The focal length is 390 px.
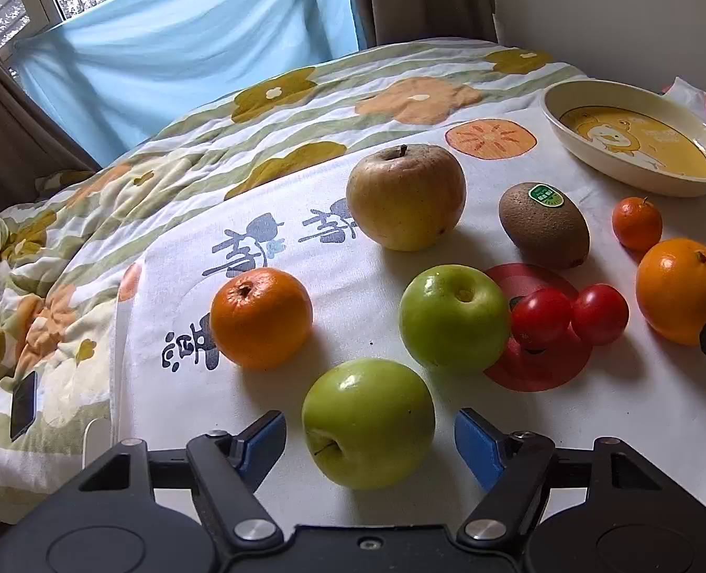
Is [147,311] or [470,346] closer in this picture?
[470,346]

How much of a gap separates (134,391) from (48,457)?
0.43 meters

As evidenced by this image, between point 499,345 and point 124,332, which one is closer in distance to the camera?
point 499,345

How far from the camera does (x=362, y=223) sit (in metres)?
0.23

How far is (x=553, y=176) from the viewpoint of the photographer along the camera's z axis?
27.4 centimetres

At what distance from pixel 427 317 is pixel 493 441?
69 millimetres

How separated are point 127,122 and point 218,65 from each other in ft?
1.40

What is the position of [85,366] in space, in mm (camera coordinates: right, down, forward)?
(-442, 118, 523)

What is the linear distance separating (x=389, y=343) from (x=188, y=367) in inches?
5.05

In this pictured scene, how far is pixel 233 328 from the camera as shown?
7.58 inches

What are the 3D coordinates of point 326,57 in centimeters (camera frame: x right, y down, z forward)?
(-11.7, -94.9, 141.3)

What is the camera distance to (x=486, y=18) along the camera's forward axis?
1203mm

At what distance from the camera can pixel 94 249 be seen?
2.562ft

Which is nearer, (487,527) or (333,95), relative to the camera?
(487,527)

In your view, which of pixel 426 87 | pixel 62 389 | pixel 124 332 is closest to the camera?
pixel 124 332

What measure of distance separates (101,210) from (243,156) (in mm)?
407

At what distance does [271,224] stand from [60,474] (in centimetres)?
51.8

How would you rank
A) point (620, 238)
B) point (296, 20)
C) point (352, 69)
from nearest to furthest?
point (620, 238) → point (352, 69) → point (296, 20)

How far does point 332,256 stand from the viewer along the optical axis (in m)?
0.27

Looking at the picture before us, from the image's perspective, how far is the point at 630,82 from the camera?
79.2 centimetres

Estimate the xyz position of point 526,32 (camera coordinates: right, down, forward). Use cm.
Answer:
(60.5, -94.6, 109.5)

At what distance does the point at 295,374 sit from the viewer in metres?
0.21

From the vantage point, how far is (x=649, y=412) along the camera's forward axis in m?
0.14
